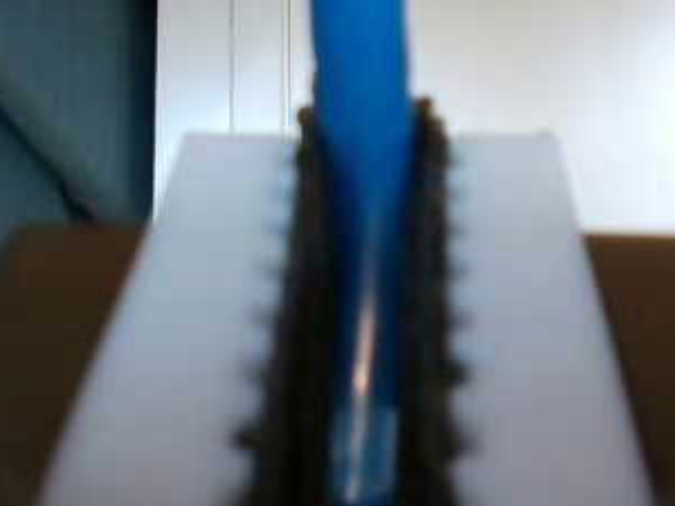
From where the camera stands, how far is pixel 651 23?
1647mm

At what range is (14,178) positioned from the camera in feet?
4.27

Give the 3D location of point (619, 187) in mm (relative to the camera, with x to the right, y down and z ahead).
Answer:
(334, -77, 1608)

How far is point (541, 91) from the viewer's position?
1647mm

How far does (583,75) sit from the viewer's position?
1.64 m

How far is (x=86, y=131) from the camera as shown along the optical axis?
4.585 feet

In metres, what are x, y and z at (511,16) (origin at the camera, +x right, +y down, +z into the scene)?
(0.215, -0.292, 1.673)

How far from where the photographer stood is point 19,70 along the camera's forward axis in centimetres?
120.4

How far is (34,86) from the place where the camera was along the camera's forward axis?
123.6 cm

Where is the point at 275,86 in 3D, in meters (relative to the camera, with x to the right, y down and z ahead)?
(-0.077, -0.206, 1.694)

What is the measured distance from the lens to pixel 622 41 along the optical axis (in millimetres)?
1647

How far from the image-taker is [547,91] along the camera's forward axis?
164.5cm
